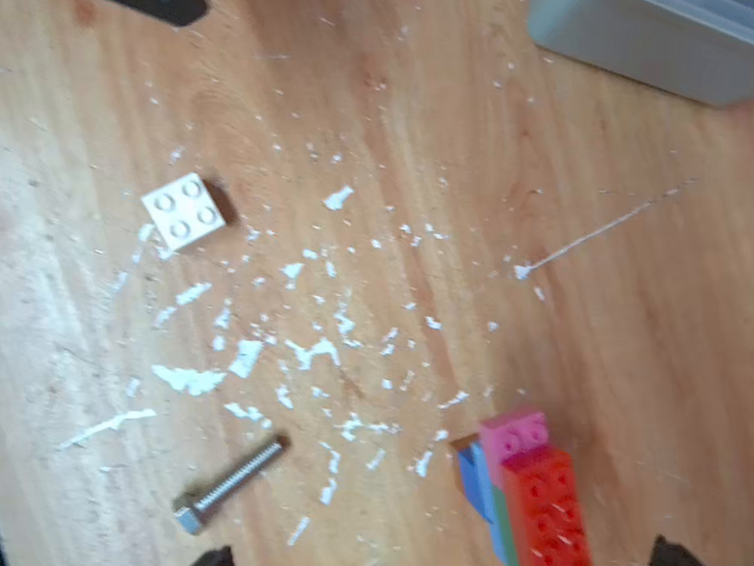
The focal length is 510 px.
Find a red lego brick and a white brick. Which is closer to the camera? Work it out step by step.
Red lego brick: at (534, 519), depth ≈ 24.4 cm
White brick: at (186, 211), depth ≈ 29.4 cm
Depths: 24.4 < 29.4
Closer to the camera: red lego brick
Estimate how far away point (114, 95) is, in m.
0.300
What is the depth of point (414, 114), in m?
0.352
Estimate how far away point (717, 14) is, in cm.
28.7
